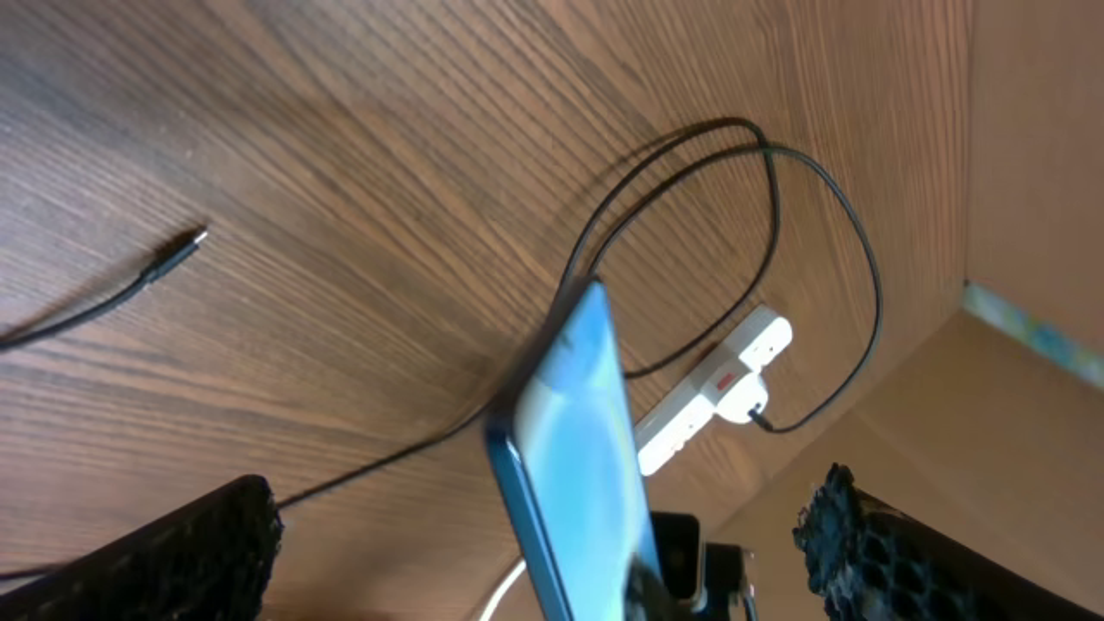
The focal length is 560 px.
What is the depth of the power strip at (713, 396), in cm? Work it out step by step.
Physical span ≈ 6.6 cm
Opposite edges: (690, 372), (740, 424)
Span in pixels = √((740 − 690)² + (424 − 372)²) = 72 px
Distance = focal length × physical span ÷ span in pixels = 560 × 6.6 ÷ 72 = 51.3 cm
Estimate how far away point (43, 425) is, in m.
0.277
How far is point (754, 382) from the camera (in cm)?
50.7
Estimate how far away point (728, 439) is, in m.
0.685
